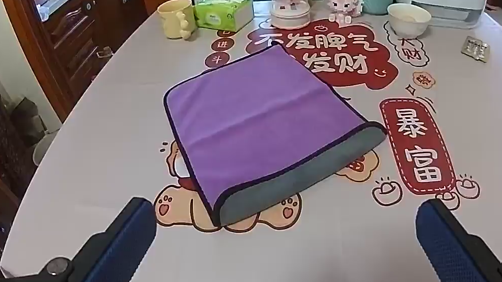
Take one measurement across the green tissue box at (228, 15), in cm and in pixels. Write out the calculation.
Real size: about 15.4 cm
Endpoints: (195, 15), (253, 15)
Size in pixels = 253 - 195 = 58 px
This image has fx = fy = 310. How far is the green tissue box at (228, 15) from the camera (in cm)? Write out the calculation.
Distance = focal length * real size / size in pixels = 310 * 15.4 / 58 = 82.3 cm
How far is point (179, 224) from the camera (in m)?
0.39
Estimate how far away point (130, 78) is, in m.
0.65
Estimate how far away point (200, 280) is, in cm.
32.8
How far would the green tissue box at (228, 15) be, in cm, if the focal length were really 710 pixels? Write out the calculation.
Distance = focal length * real size / size in pixels = 710 * 15.4 / 58 = 188.5 cm
